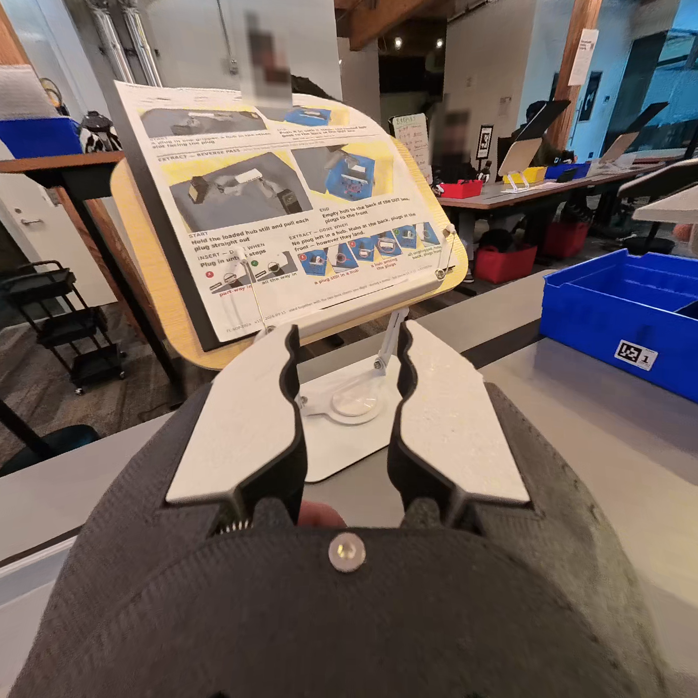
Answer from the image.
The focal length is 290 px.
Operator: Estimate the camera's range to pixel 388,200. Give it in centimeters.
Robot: ~34.3 cm
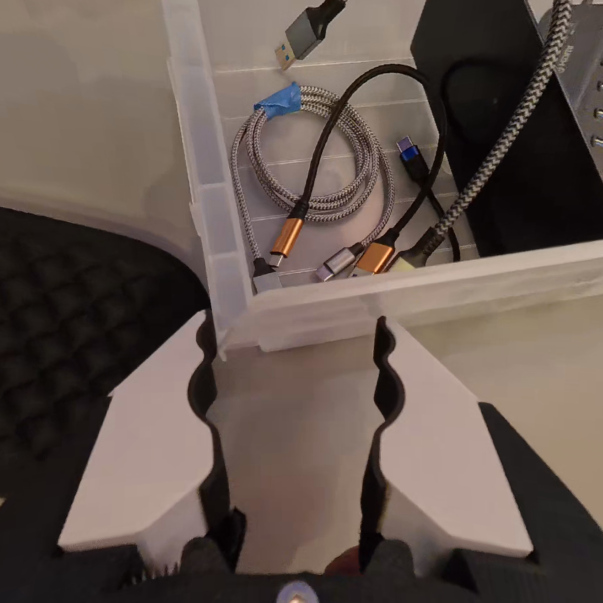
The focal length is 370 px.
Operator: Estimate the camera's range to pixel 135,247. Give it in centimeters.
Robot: ~18.3 cm
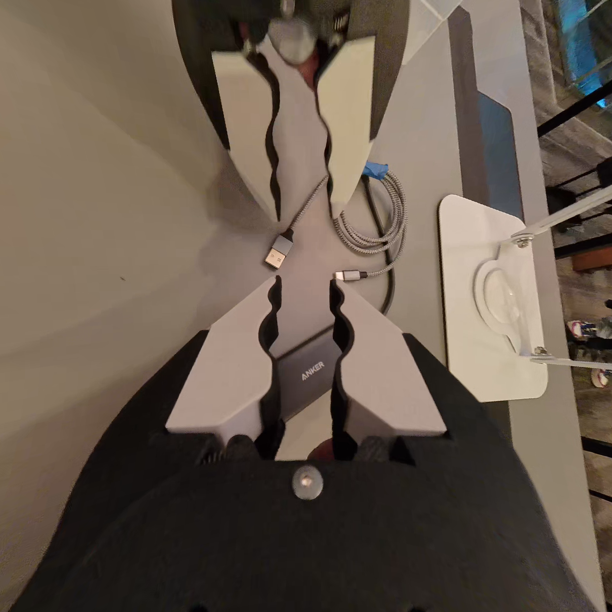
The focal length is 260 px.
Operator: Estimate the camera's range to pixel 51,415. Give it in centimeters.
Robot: ~13.9 cm
